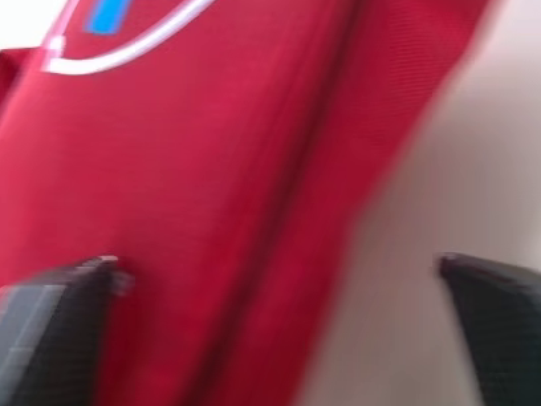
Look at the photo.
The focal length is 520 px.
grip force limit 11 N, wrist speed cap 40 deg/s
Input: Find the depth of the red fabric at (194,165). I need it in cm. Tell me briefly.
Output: 10.0 cm, roughly.
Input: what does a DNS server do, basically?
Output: turns domain names into IP addresses
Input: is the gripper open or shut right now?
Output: It's open, with a wide gap between the fingers.
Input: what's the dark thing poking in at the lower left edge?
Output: a gripper finger
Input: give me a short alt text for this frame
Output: Blurry close-up of red fabric with white and blue marks near the top, between two dark gripper fingertips.
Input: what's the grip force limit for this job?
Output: 11 N
